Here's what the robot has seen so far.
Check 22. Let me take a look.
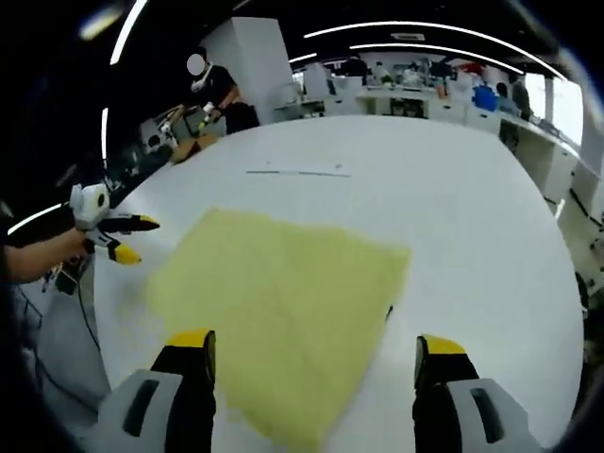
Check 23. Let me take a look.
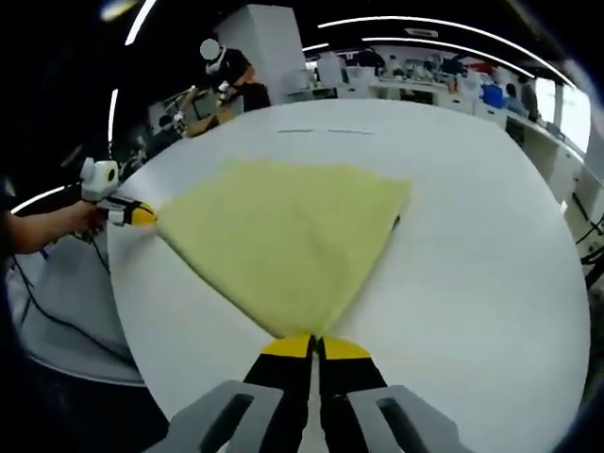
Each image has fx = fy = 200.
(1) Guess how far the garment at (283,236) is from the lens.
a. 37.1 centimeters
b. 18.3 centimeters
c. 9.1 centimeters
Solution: b
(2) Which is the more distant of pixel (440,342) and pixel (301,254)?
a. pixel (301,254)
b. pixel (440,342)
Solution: a
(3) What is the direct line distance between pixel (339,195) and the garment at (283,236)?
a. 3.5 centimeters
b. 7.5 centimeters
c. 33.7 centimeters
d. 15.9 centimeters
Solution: b
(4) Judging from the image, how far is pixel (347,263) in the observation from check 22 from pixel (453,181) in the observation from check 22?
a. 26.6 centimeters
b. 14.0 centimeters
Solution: a
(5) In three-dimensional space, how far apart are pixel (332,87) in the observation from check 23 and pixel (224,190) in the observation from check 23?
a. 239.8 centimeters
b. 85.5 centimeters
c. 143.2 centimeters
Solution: a
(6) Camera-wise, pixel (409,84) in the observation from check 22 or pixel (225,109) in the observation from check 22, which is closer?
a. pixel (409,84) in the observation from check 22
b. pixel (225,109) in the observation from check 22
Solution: b
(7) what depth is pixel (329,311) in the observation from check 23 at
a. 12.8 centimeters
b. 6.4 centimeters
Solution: a
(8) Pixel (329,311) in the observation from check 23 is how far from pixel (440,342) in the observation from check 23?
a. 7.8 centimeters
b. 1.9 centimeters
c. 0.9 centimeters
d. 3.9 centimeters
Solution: a
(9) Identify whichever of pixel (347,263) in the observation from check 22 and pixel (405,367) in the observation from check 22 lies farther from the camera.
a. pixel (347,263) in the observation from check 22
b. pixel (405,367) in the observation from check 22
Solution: a
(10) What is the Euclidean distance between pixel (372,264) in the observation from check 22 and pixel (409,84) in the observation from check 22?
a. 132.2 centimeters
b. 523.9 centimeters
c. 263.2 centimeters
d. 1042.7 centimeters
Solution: b
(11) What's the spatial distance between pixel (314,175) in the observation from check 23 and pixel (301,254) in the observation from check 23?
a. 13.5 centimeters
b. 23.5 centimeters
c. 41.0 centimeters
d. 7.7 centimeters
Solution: a
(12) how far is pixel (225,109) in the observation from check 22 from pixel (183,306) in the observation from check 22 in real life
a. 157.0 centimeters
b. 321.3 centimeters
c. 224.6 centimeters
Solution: a
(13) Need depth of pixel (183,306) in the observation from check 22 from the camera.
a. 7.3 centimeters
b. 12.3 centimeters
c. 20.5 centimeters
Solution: c
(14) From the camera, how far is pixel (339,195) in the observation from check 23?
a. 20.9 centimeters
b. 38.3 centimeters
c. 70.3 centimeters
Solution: a
